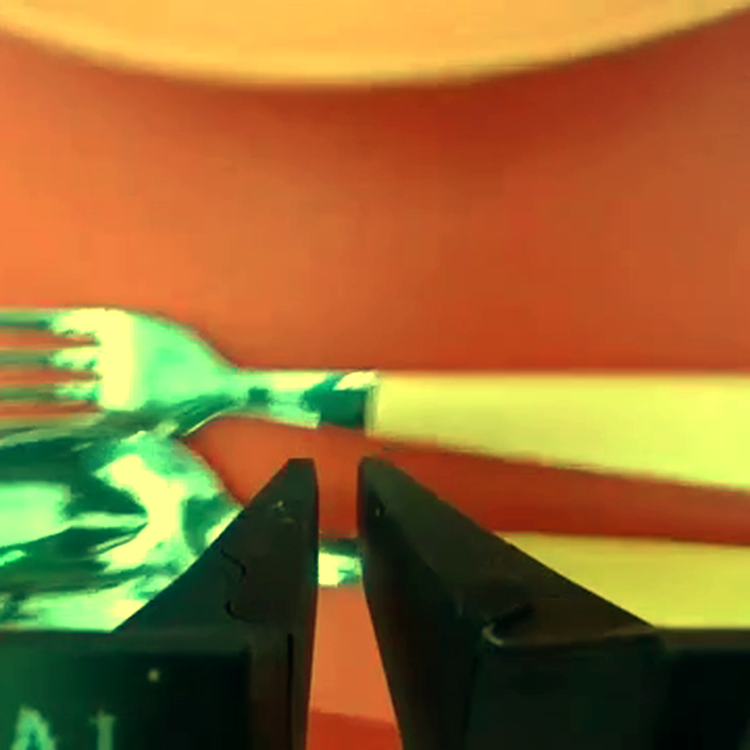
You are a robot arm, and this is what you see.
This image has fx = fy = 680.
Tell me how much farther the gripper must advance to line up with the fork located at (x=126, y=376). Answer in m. 0.024
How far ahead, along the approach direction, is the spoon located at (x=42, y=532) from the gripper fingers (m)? 0.012
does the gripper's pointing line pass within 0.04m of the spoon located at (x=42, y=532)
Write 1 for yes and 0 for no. 0
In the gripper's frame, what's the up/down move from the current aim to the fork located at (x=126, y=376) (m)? up by 0.012
